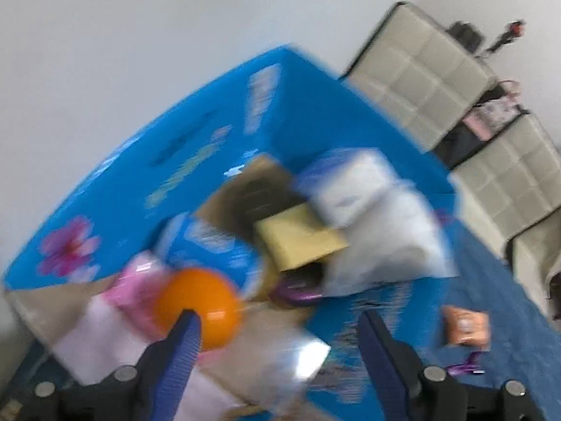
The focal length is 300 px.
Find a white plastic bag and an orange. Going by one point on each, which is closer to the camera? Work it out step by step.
White plastic bag: pixel (397, 241), depth ≈ 24.2 cm
Orange: pixel (199, 289), depth ≈ 20.2 cm
Depths: 20.2 < 24.2
Closer to the camera: orange
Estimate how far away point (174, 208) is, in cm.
27.3
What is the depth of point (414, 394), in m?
0.07
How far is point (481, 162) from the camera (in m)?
0.83
